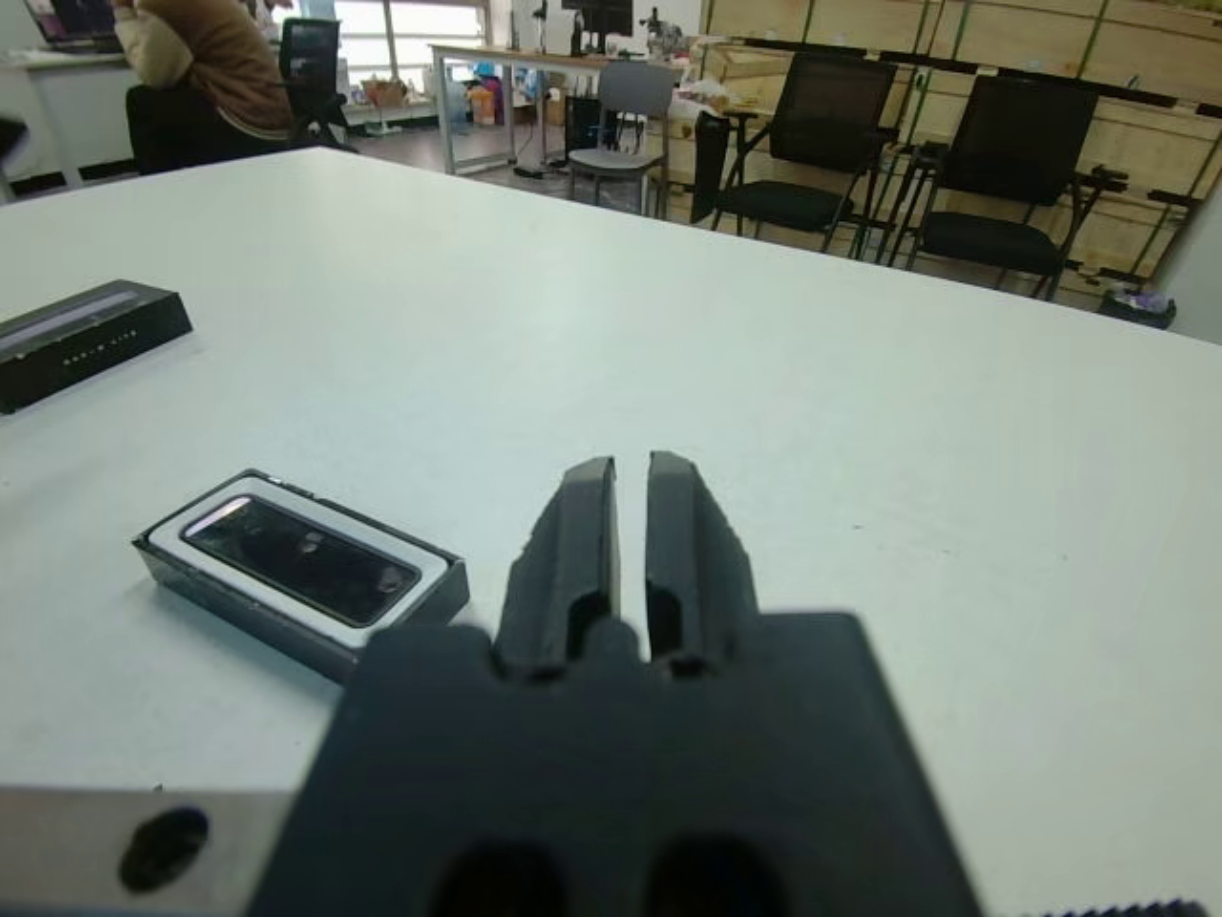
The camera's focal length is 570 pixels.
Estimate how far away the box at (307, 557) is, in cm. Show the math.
Physical size ~ 5.3 cm
Opposite edges: (265, 642), (335, 502)
Size in the image = sqrt((335 - 265)**2 + (642 - 502)**2) = 157 px
Distance = focal length * physical size / size in the image = 570 * 5.3 / 157 = 19.2 cm
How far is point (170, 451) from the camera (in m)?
0.268
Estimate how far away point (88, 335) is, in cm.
31.0
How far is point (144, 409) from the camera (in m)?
0.293
